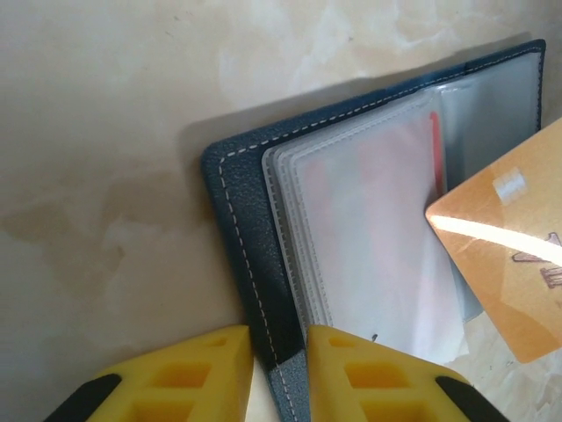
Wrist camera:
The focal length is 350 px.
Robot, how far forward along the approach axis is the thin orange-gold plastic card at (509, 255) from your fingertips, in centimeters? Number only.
2.9

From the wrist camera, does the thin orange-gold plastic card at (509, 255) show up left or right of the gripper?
right

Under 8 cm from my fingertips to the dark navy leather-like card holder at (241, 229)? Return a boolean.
true

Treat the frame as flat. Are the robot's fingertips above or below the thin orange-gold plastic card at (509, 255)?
below

